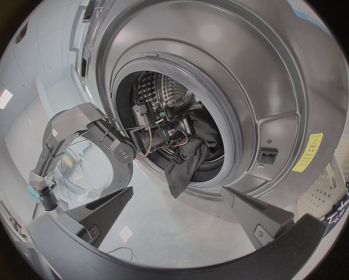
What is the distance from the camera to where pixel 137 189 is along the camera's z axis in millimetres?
648

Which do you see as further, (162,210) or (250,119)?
(162,210)

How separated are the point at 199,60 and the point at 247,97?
0.170ft

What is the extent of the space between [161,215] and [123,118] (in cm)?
53.4

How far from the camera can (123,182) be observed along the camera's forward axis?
14.67 inches

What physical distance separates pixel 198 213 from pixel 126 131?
49.4cm

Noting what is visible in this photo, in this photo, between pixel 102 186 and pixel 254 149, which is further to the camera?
pixel 102 186

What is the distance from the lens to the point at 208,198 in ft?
0.796

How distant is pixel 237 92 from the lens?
0.066m

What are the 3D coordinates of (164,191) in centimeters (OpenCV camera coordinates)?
(-6.1, 33.2, 55.5)

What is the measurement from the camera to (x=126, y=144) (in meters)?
0.195

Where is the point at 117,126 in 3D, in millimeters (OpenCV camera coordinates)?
(-205, -46, 308)

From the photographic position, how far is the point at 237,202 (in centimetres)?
6.4

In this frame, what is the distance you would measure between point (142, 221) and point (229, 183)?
1.876 feet

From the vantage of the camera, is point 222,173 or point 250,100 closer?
point 250,100

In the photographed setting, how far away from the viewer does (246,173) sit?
11.7cm

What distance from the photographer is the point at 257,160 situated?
0.300ft

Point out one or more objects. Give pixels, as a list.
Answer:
- bright light panel (5, 98)
